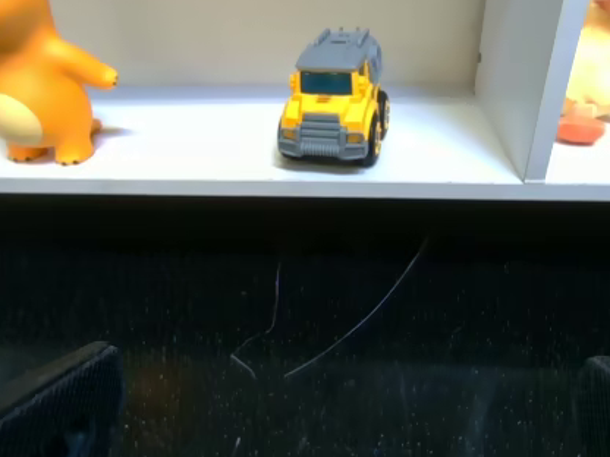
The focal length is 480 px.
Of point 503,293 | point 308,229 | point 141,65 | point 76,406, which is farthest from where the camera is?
point 141,65

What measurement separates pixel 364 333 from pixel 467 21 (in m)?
0.292

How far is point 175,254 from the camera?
1.310 feet

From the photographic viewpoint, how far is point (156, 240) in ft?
1.363

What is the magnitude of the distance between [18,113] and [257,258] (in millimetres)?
190

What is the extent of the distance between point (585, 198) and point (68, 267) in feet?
1.262

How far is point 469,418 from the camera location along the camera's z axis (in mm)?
254

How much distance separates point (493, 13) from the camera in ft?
1.211

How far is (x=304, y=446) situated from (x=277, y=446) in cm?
1.4

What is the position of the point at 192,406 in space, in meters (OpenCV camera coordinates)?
(-0.064, 0.102, 0.272)

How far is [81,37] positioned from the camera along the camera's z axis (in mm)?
471

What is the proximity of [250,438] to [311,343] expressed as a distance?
7.5 cm

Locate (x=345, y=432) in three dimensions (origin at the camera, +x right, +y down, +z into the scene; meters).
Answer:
(0.022, 0.110, 0.252)

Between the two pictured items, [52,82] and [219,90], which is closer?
[52,82]

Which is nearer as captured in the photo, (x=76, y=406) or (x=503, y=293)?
(x=76, y=406)

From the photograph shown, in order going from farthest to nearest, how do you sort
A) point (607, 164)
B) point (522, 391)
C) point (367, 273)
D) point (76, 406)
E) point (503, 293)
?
1. point (367, 273)
2. point (503, 293)
3. point (607, 164)
4. point (522, 391)
5. point (76, 406)

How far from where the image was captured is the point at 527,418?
252 mm

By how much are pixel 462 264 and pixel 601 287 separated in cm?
10.0

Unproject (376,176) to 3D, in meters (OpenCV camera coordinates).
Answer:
(0.046, -0.033, 0.301)

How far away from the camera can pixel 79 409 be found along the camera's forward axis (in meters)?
0.086

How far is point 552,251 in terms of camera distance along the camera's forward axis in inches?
14.65

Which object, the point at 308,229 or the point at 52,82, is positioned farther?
the point at 308,229

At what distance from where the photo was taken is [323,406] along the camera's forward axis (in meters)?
0.267
